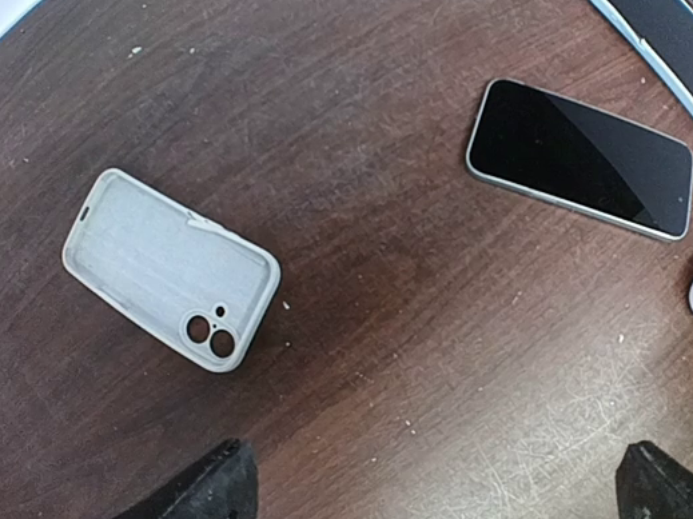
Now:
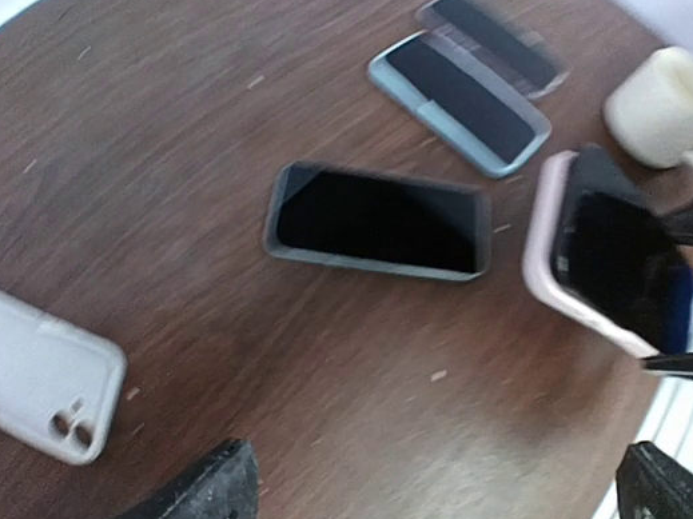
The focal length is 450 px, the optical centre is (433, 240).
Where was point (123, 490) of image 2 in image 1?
[257, 407]
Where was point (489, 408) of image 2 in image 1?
[661, 383]
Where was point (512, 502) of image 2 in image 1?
hidden
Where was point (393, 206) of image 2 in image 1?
[604, 145]
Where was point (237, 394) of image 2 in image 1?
[406, 323]
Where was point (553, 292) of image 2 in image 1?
moved
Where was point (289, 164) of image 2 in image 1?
[493, 80]
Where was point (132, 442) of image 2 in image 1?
[277, 358]
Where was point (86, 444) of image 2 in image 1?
[224, 353]
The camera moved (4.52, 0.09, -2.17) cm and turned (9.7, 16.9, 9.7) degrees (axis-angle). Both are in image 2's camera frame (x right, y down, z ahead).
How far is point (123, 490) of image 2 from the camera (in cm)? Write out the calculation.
In image 1: (257, 407)
Lens distortion: too large to triangulate
Estimated depth ≈ 19.5 cm
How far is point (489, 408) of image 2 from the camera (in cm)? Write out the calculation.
In image 1: (661, 383)
Lens distortion: too large to triangulate
Estimated depth ≈ 27.9 cm
